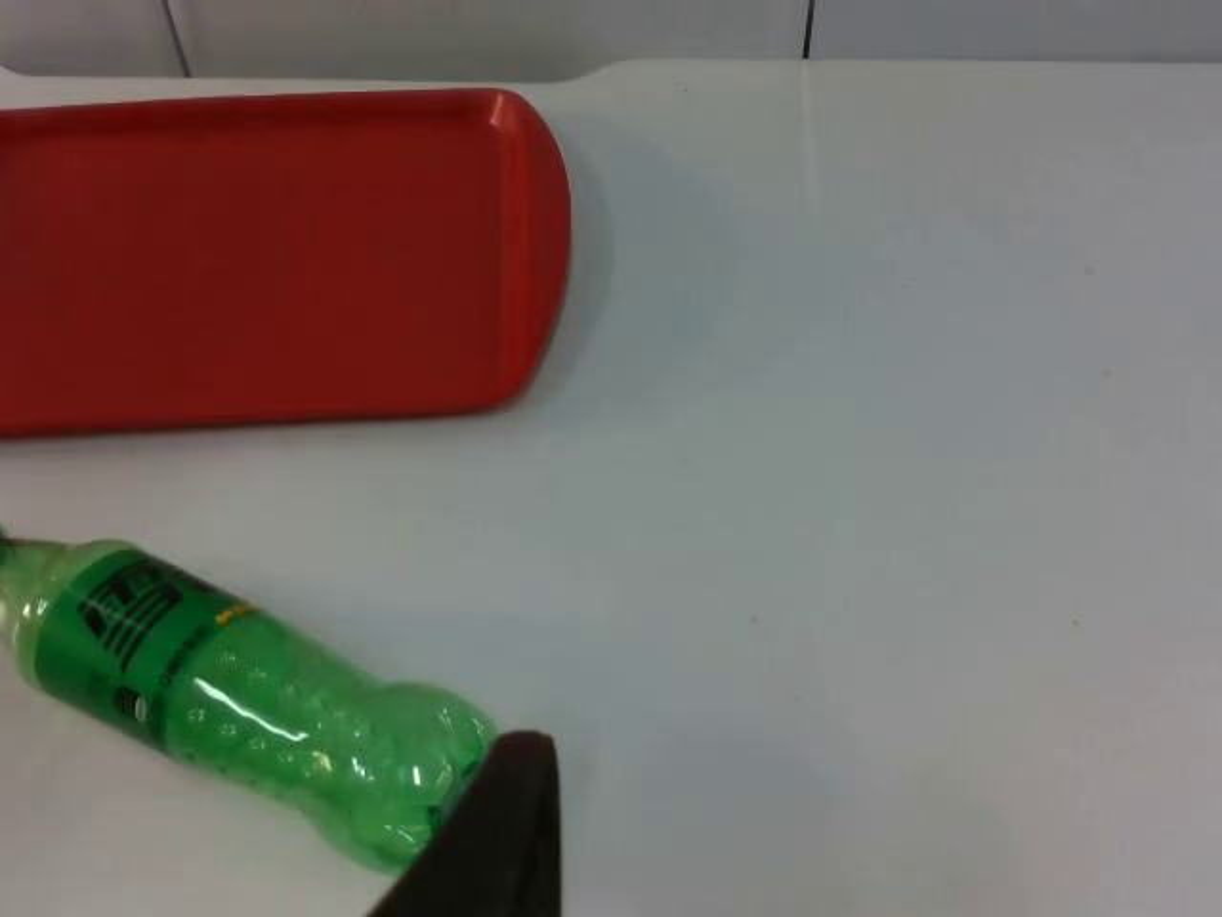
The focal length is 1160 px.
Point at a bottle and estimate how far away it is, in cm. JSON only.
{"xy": [117, 631], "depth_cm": 39.6}
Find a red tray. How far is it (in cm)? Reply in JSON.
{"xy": [270, 258], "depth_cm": 61.0}
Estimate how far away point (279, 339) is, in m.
0.570
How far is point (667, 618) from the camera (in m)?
0.463
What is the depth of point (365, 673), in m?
0.451
